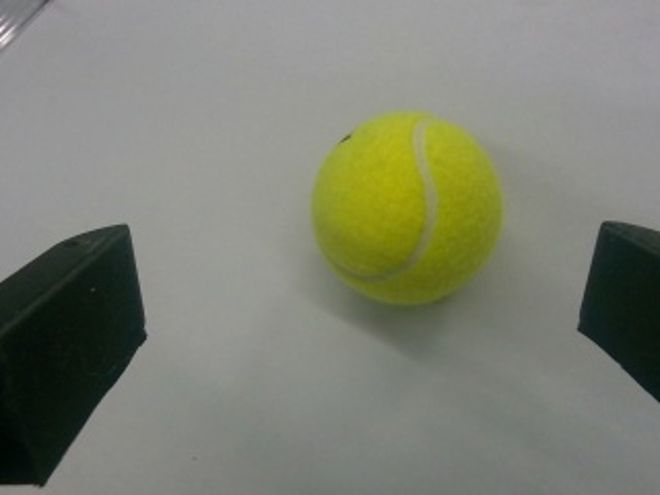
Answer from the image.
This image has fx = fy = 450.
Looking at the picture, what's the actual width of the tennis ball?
~2.4 in.

